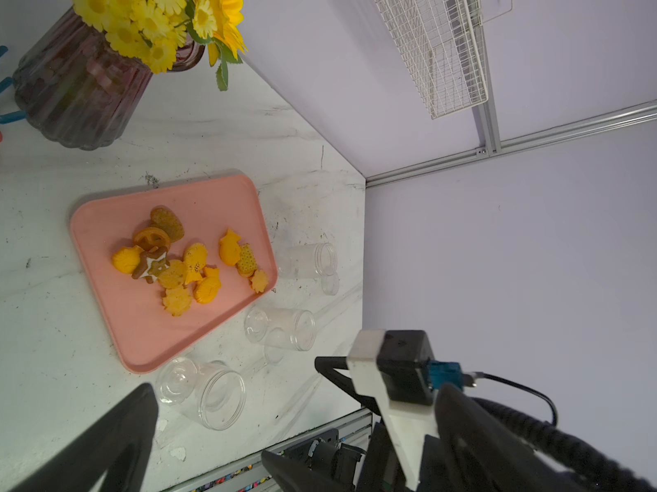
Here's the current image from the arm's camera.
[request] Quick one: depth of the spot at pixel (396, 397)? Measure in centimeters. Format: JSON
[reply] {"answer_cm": 17.3}
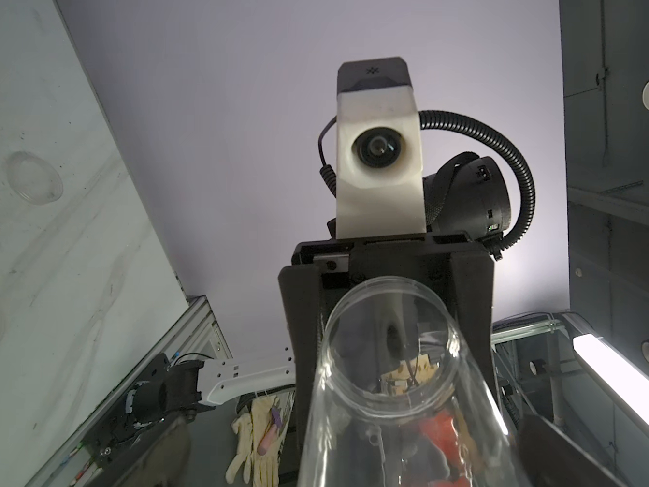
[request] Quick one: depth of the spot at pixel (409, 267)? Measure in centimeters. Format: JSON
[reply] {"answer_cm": 16.7}
